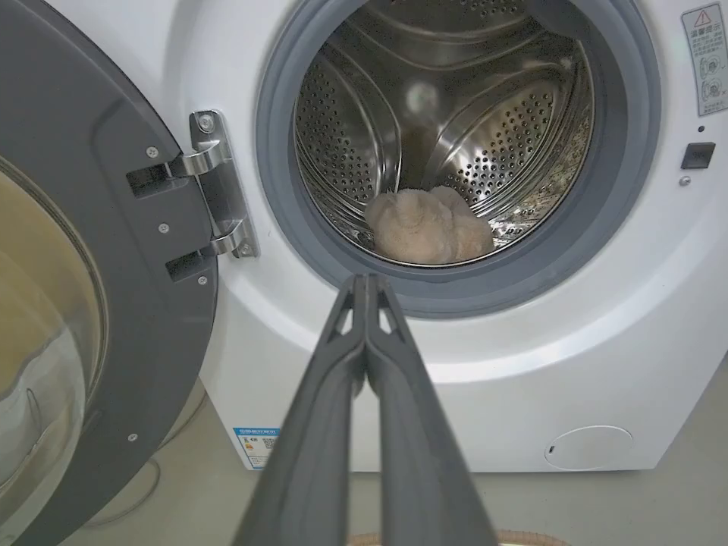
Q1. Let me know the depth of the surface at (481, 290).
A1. Measured from the camera, the surface at (481, 290) is 39.6 cm away.

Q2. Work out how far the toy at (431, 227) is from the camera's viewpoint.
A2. Measured from the camera, the toy at (431, 227) is 51.6 cm away.

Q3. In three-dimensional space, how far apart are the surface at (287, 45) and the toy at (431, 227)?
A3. The vector from the surface at (287, 45) to the toy at (431, 227) has a length of 30.3 cm.

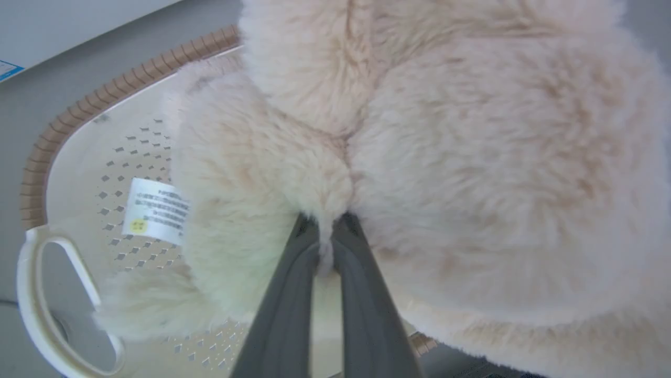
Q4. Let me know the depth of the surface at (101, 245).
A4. Measured from the camera, the surface at (101, 245) is 18.8 cm away.

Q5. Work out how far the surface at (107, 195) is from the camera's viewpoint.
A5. Measured from the camera, the surface at (107, 195) is 19.8 cm away.

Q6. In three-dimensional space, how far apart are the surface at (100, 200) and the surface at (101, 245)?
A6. The vector from the surface at (100, 200) to the surface at (101, 245) has a length of 3.4 cm.

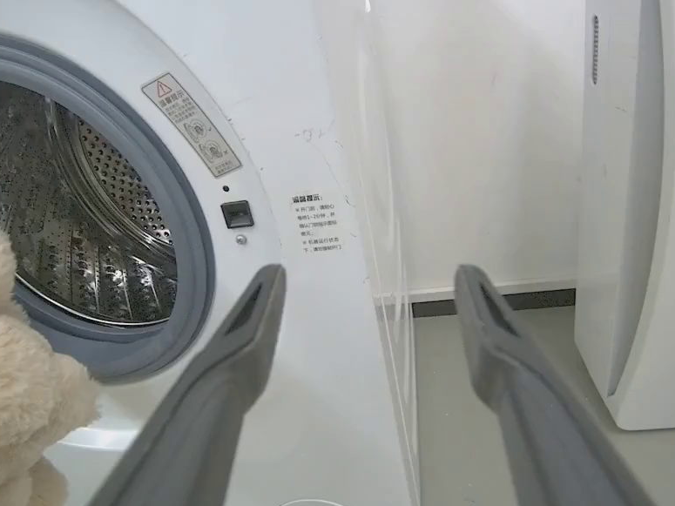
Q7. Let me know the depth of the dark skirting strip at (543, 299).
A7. Measured from the camera, the dark skirting strip at (543, 299) is 89.4 cm away.

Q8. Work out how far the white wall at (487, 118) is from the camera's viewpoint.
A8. Measured from the camera, the white wall at (487, 118) is 75.4 cm away.

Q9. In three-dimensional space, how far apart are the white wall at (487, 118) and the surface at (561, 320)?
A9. The vector from the white wall at (487, 118) to the surface at (561, 320) has a length of 44.3 cm.

